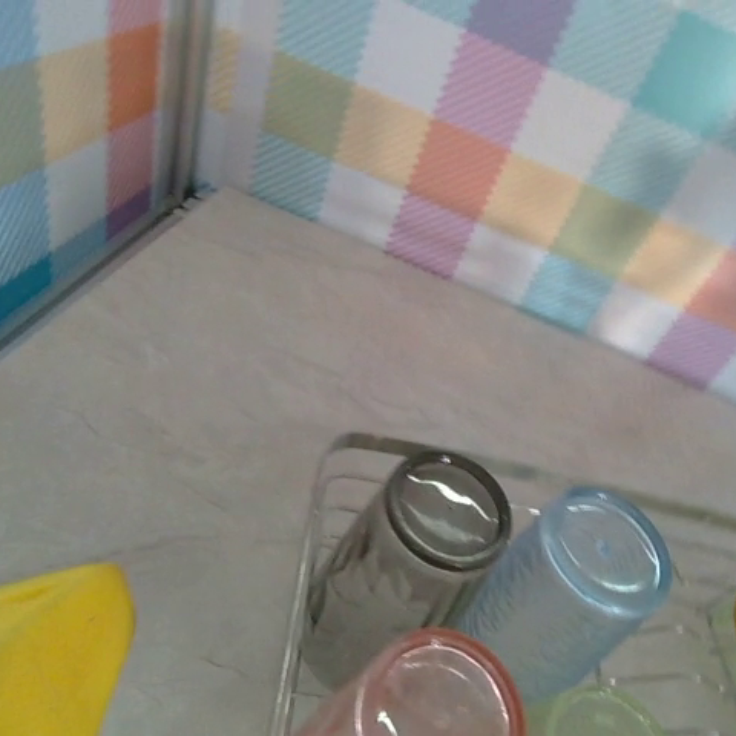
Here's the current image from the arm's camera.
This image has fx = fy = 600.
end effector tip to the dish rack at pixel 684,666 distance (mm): 440
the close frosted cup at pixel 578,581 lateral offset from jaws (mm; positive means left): -64
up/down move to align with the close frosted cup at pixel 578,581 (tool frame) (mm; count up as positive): -123
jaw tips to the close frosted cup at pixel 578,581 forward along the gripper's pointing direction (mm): 124
